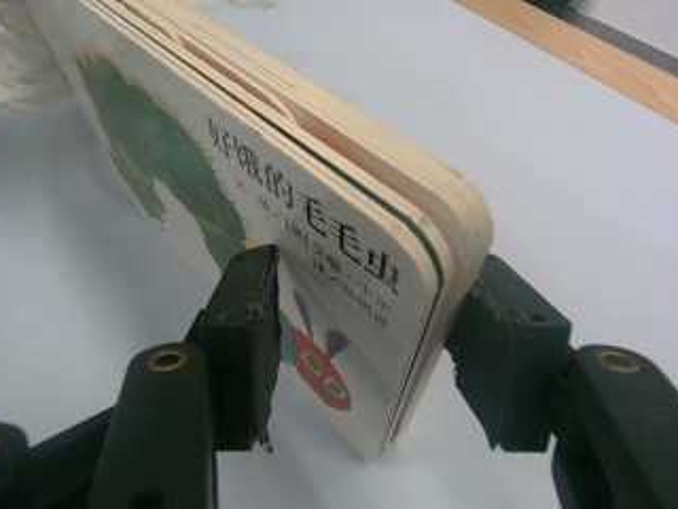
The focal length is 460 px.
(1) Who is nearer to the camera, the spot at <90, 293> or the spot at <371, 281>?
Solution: spot at <371, 281>
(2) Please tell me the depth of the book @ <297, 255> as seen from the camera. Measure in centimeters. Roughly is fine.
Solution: 9
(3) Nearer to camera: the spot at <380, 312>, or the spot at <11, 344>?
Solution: spot at <380, 312>
